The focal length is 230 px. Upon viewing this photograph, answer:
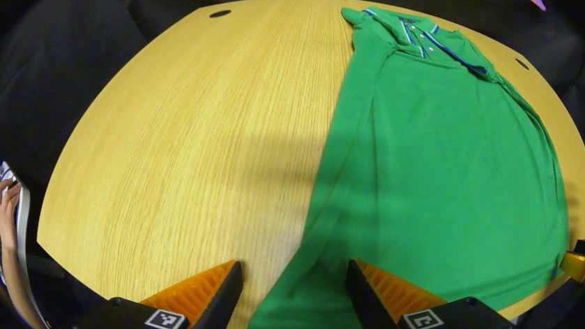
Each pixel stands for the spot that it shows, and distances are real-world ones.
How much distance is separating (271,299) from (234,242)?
5.4 cm

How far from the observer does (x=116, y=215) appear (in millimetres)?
161

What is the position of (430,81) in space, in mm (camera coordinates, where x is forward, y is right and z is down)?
(215, 165, -117)

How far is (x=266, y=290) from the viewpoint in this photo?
13.3 centimetres

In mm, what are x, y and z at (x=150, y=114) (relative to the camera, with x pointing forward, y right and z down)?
(220, -168, -70)

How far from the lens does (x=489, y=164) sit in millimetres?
159

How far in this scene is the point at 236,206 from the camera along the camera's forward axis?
0.16m

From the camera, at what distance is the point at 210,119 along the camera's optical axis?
208 mm

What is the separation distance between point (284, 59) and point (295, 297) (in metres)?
0.29

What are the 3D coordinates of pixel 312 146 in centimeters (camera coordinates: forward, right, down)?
(18.7, 1.6, -1.8)

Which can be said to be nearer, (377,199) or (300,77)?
(377,199)

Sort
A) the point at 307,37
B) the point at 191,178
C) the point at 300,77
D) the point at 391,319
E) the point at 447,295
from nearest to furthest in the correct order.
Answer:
1. the point at 391,319
2. the point at 447,295
3. the point at 191,178
4. the point at 300,77
5. the point at 307,37

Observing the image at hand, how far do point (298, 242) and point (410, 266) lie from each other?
86 millimetres

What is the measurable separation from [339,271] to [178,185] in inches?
5.96

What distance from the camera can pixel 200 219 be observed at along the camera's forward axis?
15.9 cm

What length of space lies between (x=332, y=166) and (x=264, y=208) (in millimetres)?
64

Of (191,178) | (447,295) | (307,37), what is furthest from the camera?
(307,37)

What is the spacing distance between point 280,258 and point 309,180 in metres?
0.07

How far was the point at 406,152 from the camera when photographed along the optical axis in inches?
6.83

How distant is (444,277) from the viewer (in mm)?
119

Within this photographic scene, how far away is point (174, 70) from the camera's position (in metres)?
0.27

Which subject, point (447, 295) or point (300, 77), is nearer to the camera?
point (447, 295)
